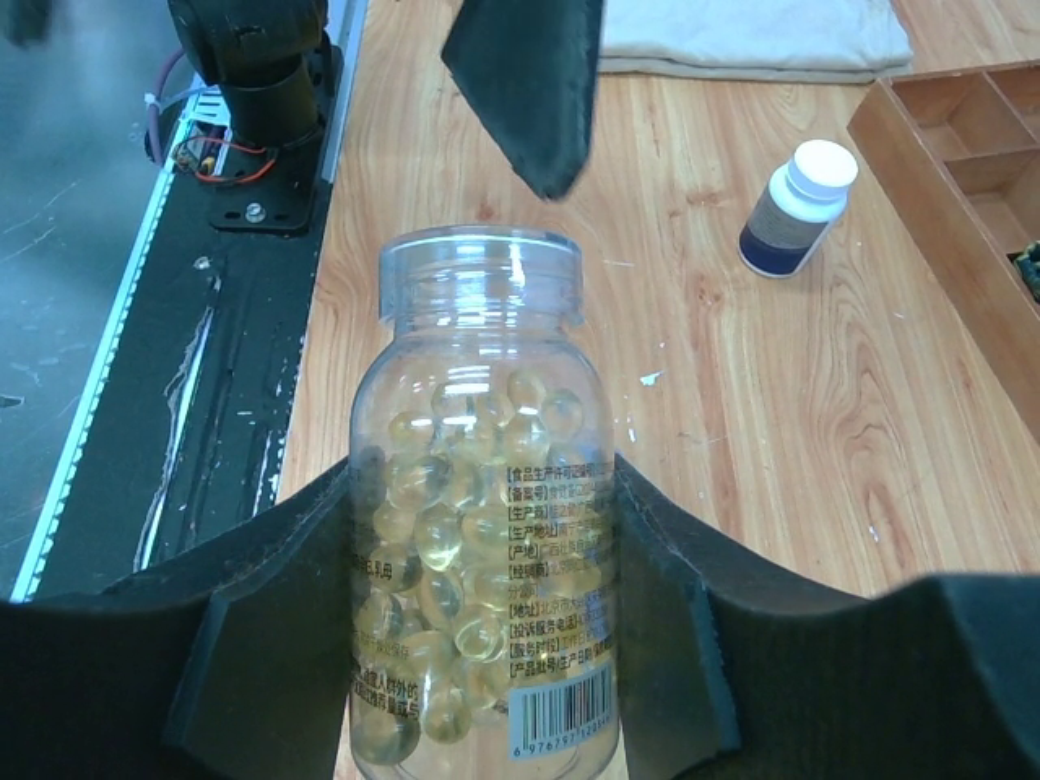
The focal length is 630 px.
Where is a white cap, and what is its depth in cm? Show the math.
Pixel: (821, 169)
Opposite edges: (793, 155), (851, 184)
Size in the image = √((851 - 793)² + (184 - 155)²) = 65 px
Real size ≈ 3.9 cm
Distance = focal length × real size / size in the image = 630 × 3.9 / 65 = 37.8 cm
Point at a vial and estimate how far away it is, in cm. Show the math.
Pixel: (803, 202)
Opposite edges: (763, 276), (833, 144)
Size in the image = √((833 - 763)² + (276 - 144)²) = 149 px
Real size ≈ 9.5 cm
Distance = focal length × real size / size in the image = 630 × 9.5 / 149 = 40.2 cm
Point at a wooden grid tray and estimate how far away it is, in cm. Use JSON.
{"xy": [948, 138], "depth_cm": 51.9}
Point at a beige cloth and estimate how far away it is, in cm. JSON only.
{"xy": [836, 41], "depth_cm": 53.5}
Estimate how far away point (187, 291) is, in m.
0.421
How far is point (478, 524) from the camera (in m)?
0.097
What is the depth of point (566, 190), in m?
0.136
